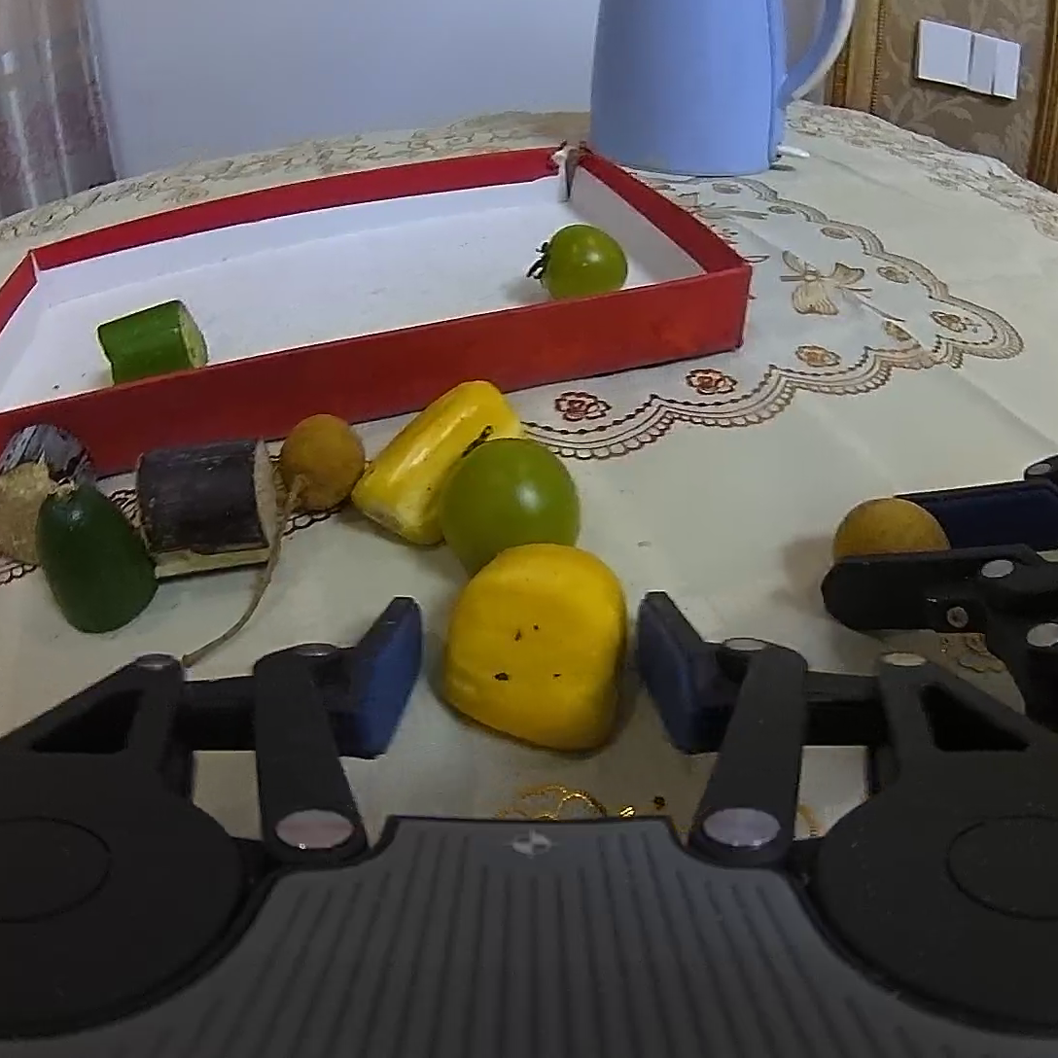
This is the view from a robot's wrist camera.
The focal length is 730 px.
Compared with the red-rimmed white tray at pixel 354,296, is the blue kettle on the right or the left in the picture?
right

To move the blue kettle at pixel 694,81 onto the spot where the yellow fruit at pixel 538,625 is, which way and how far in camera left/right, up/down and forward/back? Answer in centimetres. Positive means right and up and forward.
[-11.7, -29.6, -32.4]

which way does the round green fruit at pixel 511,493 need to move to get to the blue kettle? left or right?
right

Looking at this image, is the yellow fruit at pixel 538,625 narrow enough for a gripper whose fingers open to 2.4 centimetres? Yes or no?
no

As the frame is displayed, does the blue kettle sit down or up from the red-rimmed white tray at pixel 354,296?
up

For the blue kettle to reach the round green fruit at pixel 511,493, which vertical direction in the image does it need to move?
down

